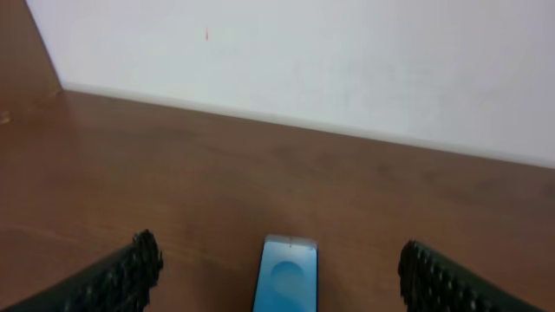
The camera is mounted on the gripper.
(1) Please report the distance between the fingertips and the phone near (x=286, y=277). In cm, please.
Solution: 27.7
